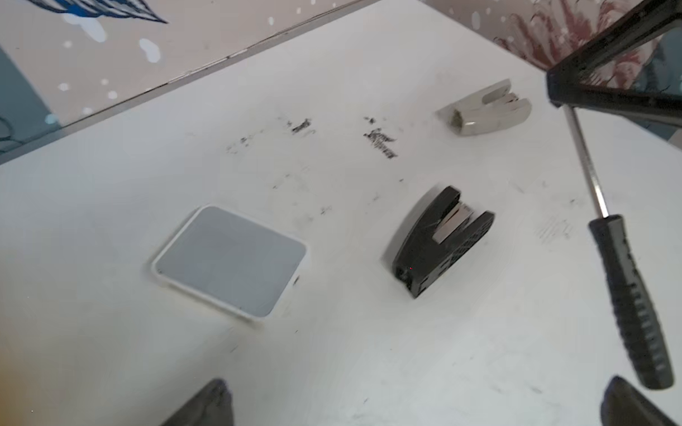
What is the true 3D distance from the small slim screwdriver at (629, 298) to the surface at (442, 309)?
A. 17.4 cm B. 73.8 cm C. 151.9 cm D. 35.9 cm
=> A
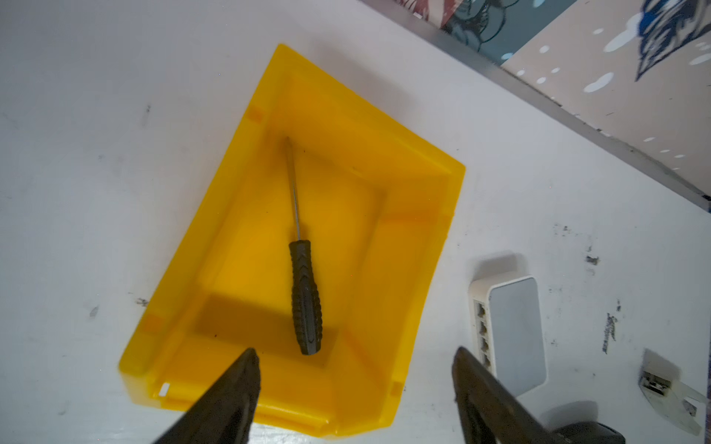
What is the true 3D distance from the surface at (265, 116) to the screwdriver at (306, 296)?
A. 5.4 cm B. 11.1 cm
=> B
